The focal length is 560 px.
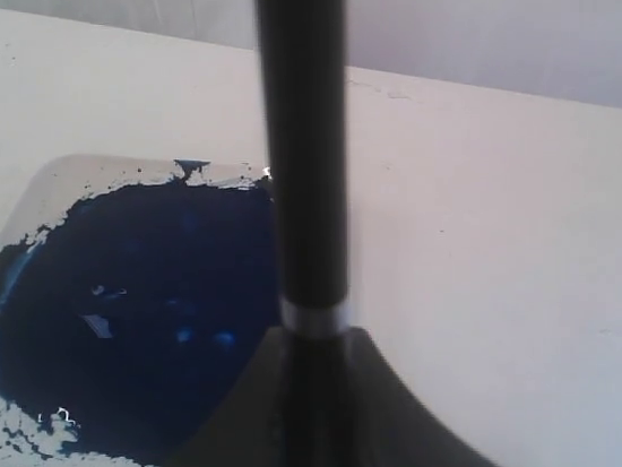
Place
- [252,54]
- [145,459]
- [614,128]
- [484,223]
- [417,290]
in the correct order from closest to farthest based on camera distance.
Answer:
[145,459] < [417,290] < [484,223] < [614,128] < [252,54]

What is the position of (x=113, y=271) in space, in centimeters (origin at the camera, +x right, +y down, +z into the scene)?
(-13.7, 2.7, 38.8)

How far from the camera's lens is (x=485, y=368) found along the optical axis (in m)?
0.35

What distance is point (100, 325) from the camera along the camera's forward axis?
36.1 centimetres

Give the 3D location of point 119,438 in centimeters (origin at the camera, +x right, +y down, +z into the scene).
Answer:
(-10.7, 11.4, 31.4)

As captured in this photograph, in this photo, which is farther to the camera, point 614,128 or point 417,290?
point 614,128

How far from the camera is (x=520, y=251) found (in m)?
0.41

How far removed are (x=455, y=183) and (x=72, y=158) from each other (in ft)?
1.03

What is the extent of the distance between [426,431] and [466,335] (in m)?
0.30

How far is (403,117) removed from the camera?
513 mm

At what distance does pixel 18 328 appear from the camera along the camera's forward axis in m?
0.36

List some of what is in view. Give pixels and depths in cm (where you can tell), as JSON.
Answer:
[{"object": "dark navy paint pool", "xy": [138, 316], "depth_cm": 36.6}, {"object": "white square dish", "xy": [71, 172], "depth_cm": 44.9}, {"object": "brush", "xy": [302, 146]}]

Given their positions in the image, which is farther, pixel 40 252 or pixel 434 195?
pixel 434 195

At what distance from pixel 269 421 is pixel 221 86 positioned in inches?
19.43

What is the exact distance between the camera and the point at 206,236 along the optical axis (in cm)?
40.8

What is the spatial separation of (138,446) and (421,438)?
27.5cm

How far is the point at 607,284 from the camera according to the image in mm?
395

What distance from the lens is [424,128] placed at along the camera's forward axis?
502 mm
